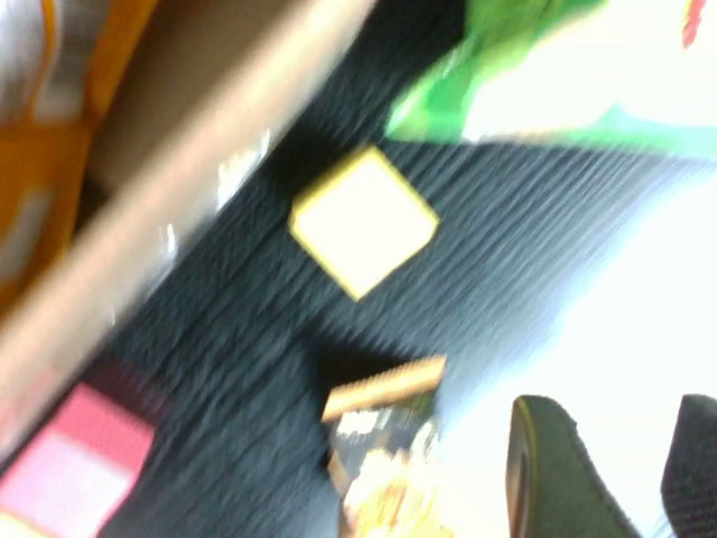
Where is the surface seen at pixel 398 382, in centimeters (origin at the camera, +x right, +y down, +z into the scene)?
(1.8, 4.4, 28.2)

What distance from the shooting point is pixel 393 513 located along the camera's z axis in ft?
0.958

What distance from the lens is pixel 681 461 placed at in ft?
0.351

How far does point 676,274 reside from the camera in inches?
11.04

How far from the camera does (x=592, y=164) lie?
0.268m

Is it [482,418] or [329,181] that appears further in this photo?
[482,418]

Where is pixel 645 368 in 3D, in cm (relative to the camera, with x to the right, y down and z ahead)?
(12.4, 3.9, 28.9)

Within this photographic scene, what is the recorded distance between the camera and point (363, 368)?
27.9 centimetres

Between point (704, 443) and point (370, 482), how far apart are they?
8.06 inches

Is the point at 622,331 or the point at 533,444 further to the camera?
the point at 622,331

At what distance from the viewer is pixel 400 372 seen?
11.05 inches

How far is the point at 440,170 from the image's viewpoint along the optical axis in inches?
10.36

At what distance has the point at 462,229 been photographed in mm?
271

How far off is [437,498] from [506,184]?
13.7 centimetres

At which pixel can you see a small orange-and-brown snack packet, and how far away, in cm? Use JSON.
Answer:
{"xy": [381, 447], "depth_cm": 28.7}

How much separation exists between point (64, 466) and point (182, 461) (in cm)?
5.1

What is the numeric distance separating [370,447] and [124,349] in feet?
0.355
